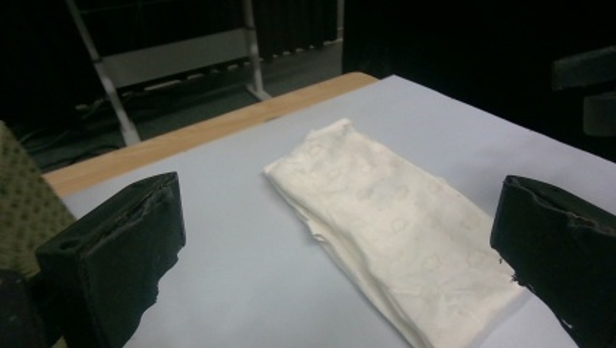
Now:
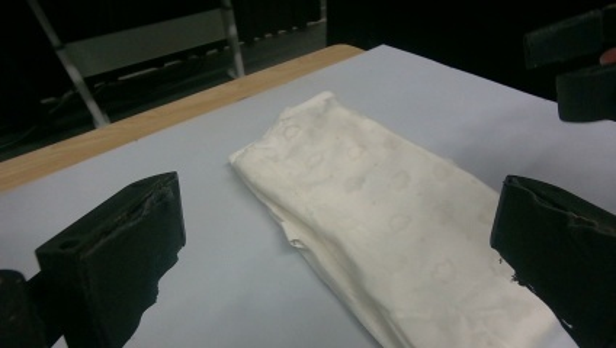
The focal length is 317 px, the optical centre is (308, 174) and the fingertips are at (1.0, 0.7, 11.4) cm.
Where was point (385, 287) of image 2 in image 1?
[386, 271]
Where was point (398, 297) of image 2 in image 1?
[395, 279]
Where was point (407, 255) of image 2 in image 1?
[404, 250]
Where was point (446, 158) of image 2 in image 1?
[438, 177]
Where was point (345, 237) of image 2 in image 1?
[356, 234]
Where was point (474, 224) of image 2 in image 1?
[456, 228]
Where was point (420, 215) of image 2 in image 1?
[415, 220]
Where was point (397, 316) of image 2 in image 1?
[393, 291]
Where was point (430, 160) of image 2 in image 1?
[425, 177]
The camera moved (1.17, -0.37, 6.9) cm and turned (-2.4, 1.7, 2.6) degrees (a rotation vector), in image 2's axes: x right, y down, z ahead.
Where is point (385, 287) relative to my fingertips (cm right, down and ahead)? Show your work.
Match in image 1: (386, 271)
Lens distortion: small
Corrected for the turn = (386, 271) rotated by (2.4, -1.7, -2.6) degrees = (379, 253)
Parallax in y = 253 - 287 = -34 px
Pixels from centre = 253 - 174 = 79 px
Depth = (focal length * move down - pixels from centre * move ahead) / parallax = (317 * (-0.37) - 79 * 6.9) / (-34) = (-117.29 - 545.1) / (-34) = -662.39 / (-34) = 19.5 cm
Right of the camera = (x - centre x) * depth / focal length = (385 - 308) * 19.5 / 317 = 4.7 cm
Down from the camera = (y - centre y) * depth / focal length = (287 - 174) * 19.5 / 317 = 7.0 cm
Offset = (right, down, depth) - fingertips = (4.7, 7.0, 19.5) - (1.0, 0.7, 11.4) = (3.7, 6.3, 8.1) cm
Is that point where the fingertips would close? no
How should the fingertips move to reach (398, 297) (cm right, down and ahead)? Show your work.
Match in image 1: (395, 279)
Lens distortion: small
Corrected for the turn = (395, 279) rotated by (2.4, -1.7, -2.6) degrees = (388, 260)
Parallax in y = 260 - 297 = -37 px
Pixels from centre = 260 - 174 = 86 px
Depth = (focal length * move down - pixels from centre * move ahead) / parallax = (317 * (-0.37) - 86 * 6.9) / (-37) = (-117.29 - 593.4) / (-37) = -710.69 / (-37) = 19.2 cm
Right of the camera ~ 5.5 cm
Down from the camera ~ 7.6 cm
Offset = (right, down, depth) - fingertips = (5.5, 7.6, 19.2) - (1.0, 0.7, 11.4) = (4.5, 6.9, 7.8) cm
Is that point where the fingertips would close? no
